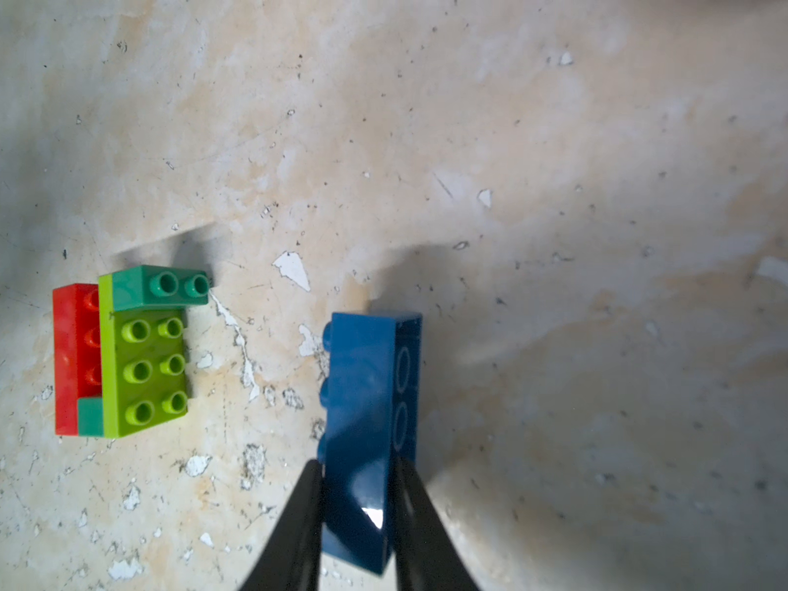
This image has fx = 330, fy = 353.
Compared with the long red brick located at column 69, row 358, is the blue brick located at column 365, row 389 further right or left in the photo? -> right
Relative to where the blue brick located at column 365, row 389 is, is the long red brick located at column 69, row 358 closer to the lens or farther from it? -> farther
